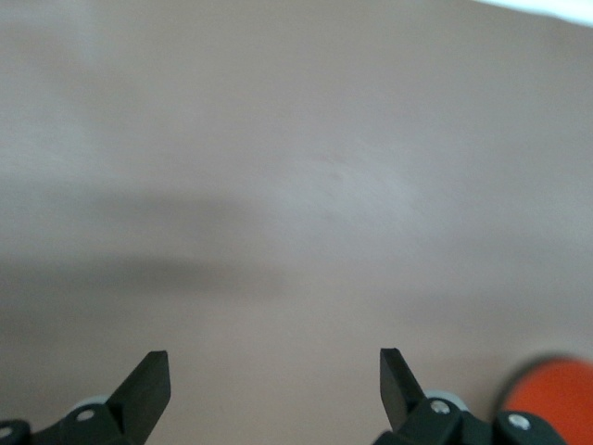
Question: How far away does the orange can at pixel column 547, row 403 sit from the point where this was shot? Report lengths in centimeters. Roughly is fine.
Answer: 40 cm

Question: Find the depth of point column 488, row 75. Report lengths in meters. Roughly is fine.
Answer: 0.42 m

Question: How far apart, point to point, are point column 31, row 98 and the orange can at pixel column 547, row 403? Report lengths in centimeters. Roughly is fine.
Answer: 65 cm

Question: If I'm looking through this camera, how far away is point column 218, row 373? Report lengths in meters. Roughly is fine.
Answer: 0.41 m

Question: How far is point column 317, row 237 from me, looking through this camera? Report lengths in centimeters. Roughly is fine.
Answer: 41 cm

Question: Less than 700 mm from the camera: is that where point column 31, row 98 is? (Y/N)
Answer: Y

